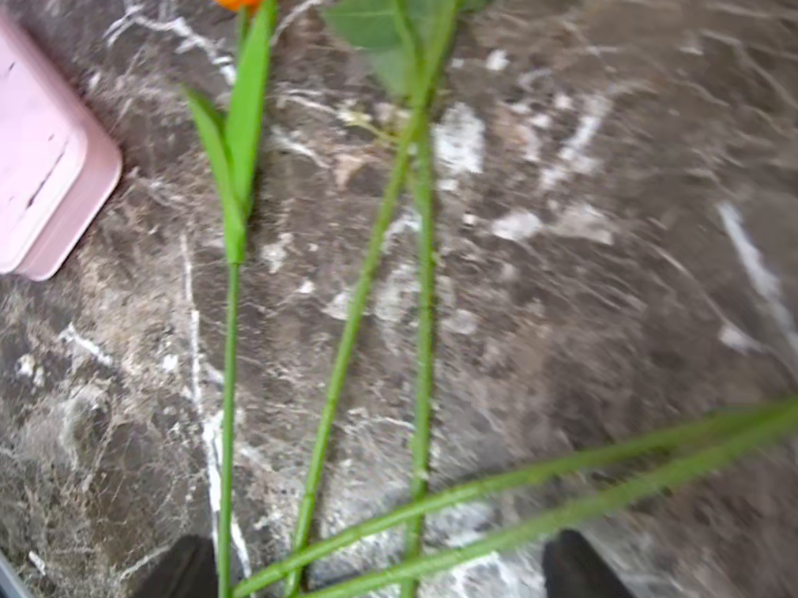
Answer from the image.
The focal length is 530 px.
Depth estimate for the pink tray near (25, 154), please. Measure in centimetres. -> About 29.8 centimetres.
Can you confirm the pink tray lies to the right of the end effector? -> No.
How far up or down in the gripper frame must the TCP shift to be aligned with the pink tray? Measure in centimetres. -> 0.6 centimetres up.
